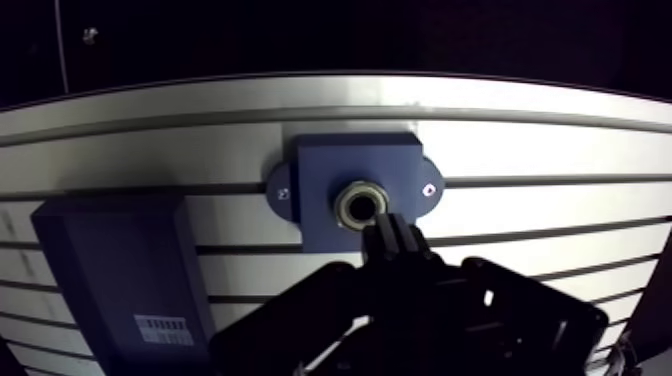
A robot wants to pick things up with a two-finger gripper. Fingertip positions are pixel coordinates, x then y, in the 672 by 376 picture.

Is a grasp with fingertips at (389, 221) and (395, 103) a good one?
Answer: Yes

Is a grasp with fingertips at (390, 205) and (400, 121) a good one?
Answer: Yes

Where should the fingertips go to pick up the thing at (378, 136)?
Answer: [[354, 96], [381, 221]]

